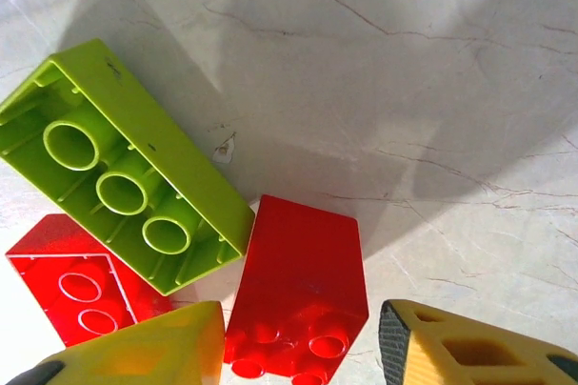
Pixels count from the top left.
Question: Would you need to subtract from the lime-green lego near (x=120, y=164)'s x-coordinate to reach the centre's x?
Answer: no

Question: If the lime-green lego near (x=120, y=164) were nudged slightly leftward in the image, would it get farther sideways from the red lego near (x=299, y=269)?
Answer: yes

